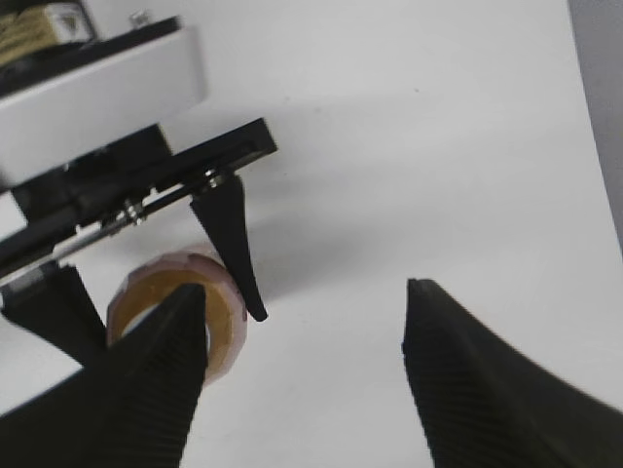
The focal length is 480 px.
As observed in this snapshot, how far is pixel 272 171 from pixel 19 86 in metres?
0.267

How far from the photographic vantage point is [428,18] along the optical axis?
43.2cm

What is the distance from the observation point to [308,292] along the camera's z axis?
39.7 centimetres

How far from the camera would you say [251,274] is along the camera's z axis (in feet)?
0.782

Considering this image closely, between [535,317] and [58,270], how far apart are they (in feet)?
1.283

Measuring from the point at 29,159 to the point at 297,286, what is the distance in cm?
27.6

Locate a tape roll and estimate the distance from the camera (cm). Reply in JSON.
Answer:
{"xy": [161, 278], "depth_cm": 21.5}

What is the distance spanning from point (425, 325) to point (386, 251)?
31.3cm

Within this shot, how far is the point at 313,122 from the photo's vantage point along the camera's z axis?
40.6 centimetres

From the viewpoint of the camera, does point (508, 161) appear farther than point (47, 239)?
Yes

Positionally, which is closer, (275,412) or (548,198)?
(275,412)

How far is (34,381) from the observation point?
353 mm

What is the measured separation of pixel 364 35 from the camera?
41.9cm

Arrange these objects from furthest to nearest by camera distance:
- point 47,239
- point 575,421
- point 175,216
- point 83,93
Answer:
point 175,216, point 47,239, point 83,93, point 575,421

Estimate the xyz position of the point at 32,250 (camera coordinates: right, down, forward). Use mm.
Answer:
(-122, 15, 210)

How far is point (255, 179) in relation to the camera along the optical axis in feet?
1.293

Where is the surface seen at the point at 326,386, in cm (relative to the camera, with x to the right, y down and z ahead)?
(1.1, 14.1, 39.5)

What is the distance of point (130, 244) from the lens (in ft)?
1.217
